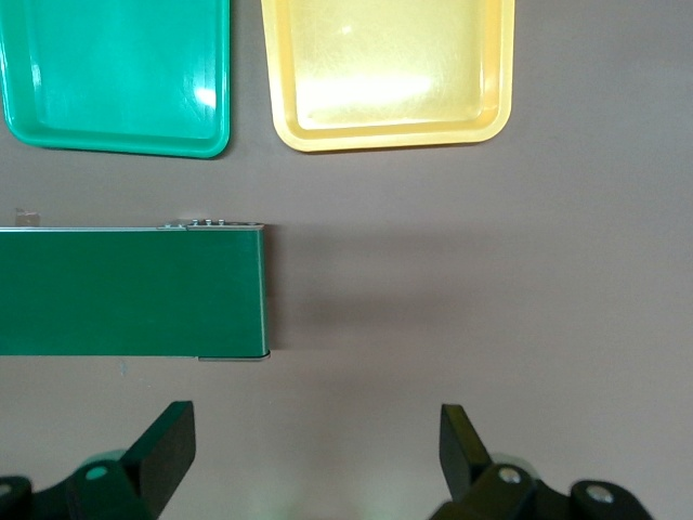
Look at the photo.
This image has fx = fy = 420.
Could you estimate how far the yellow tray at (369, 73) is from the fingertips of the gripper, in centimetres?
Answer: About 41.8 cm
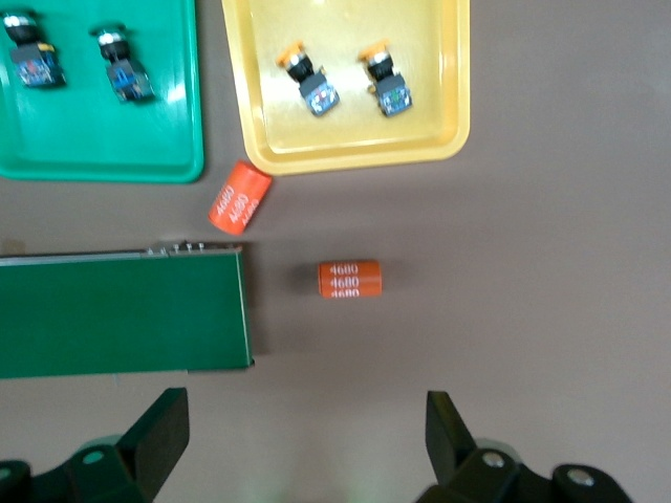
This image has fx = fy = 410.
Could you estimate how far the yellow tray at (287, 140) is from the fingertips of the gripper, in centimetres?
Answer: About 39.3 cm
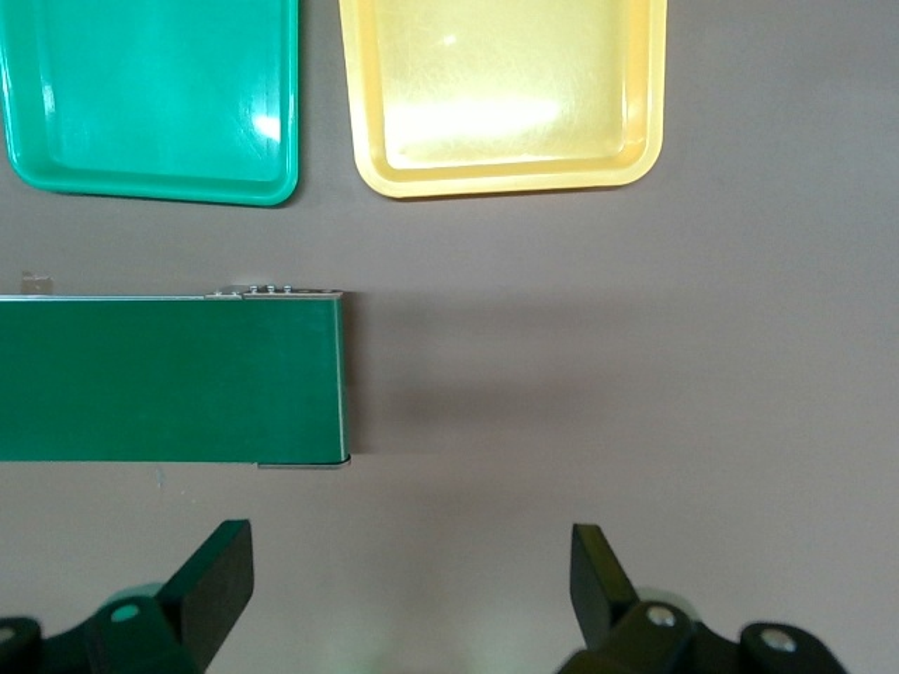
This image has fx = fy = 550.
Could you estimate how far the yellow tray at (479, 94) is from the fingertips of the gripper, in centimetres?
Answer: About 42.0 cm
